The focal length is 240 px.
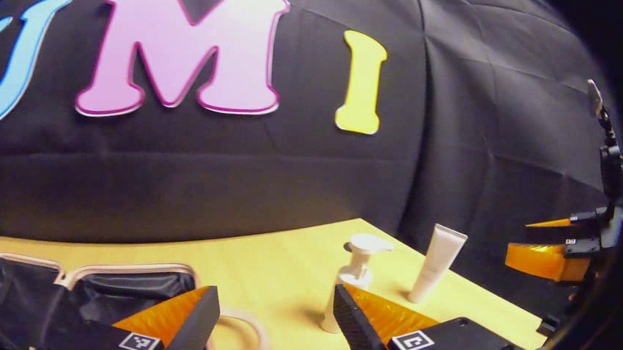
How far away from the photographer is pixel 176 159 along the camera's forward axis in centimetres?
37.5

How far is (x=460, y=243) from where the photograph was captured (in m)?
0.297

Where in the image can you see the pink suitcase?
(25, 263)

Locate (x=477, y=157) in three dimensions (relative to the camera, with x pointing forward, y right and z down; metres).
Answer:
(0.669, 0.576, -0.072)

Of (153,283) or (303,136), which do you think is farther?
(303,136)

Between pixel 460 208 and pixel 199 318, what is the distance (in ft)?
2.822

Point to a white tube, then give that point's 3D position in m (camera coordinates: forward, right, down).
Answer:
(438, 259), at (0.320, 0.209, 0.149)

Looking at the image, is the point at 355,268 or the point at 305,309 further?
the point at 305,309

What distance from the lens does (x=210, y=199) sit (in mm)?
444

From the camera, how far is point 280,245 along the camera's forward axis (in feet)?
1.722

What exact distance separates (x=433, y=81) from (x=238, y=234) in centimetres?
87.0

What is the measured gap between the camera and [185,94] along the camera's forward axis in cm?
34.5

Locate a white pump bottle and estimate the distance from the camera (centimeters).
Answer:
[353, 273], 25.5 centimeters

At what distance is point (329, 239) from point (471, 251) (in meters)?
0.559

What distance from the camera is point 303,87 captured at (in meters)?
0.473

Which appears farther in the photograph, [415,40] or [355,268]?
[415,40]

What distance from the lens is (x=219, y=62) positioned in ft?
1.181

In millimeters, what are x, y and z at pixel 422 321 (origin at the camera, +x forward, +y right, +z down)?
(84, 57, 78)

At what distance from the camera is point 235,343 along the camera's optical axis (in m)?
0.226

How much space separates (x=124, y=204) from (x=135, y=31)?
1.213ft
